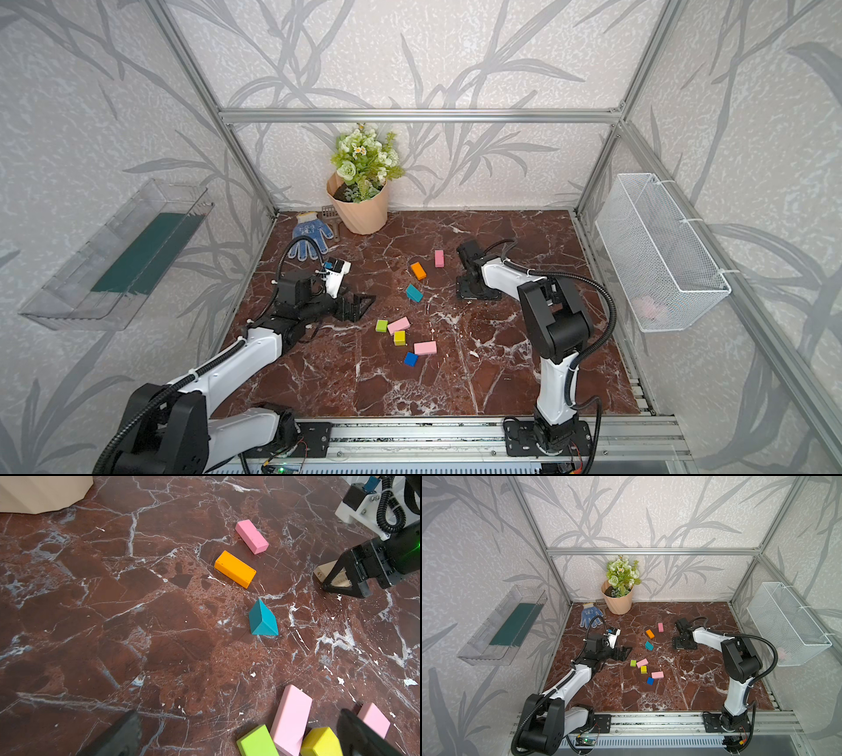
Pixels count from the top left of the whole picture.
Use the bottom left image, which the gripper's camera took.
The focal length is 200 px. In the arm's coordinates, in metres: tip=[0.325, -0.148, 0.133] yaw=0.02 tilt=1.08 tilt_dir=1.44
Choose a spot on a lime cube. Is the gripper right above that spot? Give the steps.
Lime cube: pixel (258, 750)
Where the gripper would land: (200, 737)
Error right in the picture ~ 0.054 m
Error up in the picture ~ -0.010 m
Picture right, in the arm's axes = (cos(yaw), sin(yaw)) = (cos(0.02), sin(0.02)) = (1.000, 0.020)
Picture up, in the arm's axes = (-sin(yaw), cos(yaw)) = (-0.020, 1.000)
Move = error right * picture right + error up * picture up = 0.054 * (1.000, 0.020) + (-0.010) * (-0.020, 1.000) = (0.054, -0.009) m
Target = tip + move = (0.325, -0.148) + (0.054, -0.009) = (0.379, -0.157) m
Length of the move = sqrt(0.054**2 + (-0.009)**2) = 0.055 m
Lined up (within 0.02 m)? 0.055 >= 0.02, so no
